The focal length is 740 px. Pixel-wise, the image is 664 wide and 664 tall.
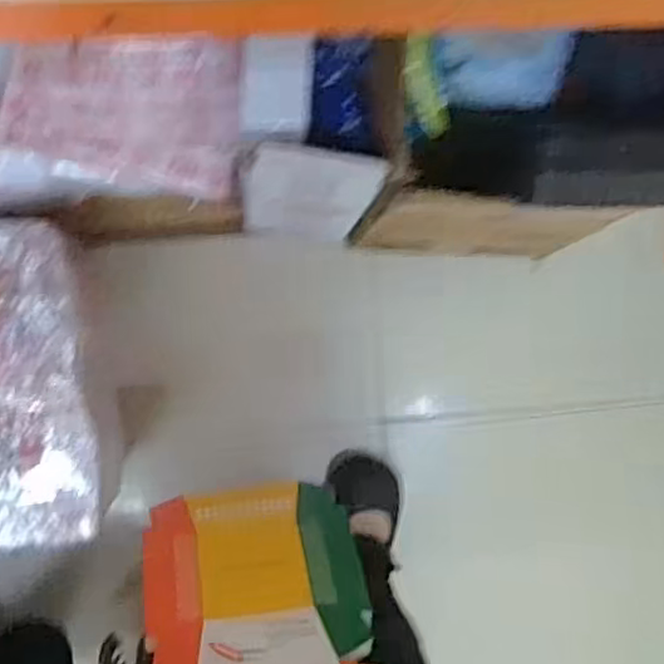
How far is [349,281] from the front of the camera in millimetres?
1139

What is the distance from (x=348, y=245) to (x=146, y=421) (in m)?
0.417

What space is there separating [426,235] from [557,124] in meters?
0.182

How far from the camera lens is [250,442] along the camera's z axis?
1.164m

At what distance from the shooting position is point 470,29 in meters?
0.818

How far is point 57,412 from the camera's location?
2.342 feet

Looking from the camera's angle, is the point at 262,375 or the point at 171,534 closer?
the point at 171,534

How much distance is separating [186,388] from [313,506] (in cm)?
50.6

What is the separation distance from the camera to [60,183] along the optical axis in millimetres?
846

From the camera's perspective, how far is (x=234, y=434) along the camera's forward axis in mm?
1154

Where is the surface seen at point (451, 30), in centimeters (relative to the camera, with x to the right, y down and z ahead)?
(12.0, -31.2, 82.0)

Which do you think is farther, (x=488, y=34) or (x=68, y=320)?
(x=488, y=34)

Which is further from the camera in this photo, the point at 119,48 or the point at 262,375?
the point at 262,375

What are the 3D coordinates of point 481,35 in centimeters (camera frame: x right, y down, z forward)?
(15.1, -30.6, 82.2)

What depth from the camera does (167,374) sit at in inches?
43.32

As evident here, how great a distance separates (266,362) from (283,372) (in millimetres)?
31

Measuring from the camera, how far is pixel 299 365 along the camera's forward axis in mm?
1163

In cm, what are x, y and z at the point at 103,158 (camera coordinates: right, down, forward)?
(-27.3, -20.5, 87.0)

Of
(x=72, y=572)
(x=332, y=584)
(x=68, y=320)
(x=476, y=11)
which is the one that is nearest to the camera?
(x=332, y=584)

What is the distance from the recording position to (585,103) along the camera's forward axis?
2.707 feet

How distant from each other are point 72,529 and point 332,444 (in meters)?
0.535

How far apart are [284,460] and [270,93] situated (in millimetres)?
632

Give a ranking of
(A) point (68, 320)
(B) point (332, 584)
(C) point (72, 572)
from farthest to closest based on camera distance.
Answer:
(C) point (72, 572) > (A) point (68, 320) > (B) point (332, 584)
